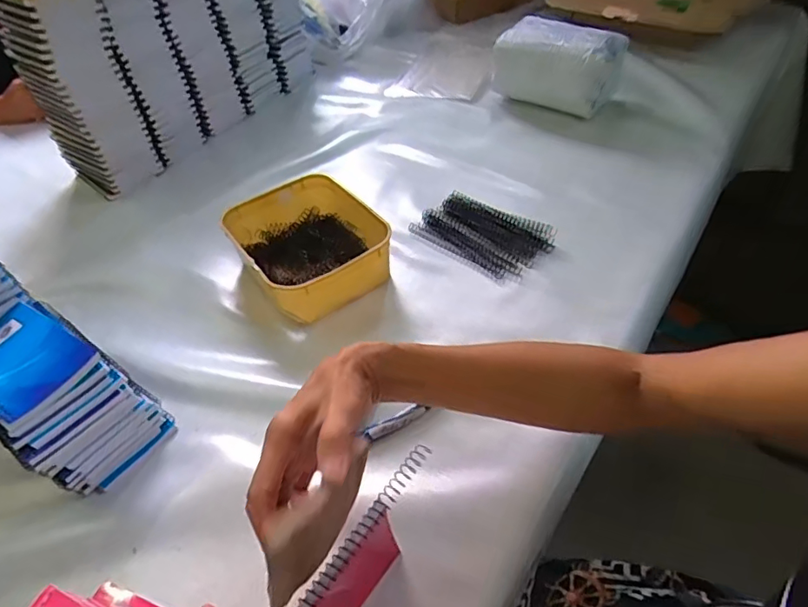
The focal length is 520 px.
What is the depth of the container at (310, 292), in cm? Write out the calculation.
Opposite edges: (253, 278), (375, 211)
Actual size ≈ 17.2 cm
Apparent size = sqrt((375 - 253)^2 + (278 - 211)^2) = 139 px
Depth = focal length * actual size / apparent size = 520 * 17.2 / 139 = 64.3 cm
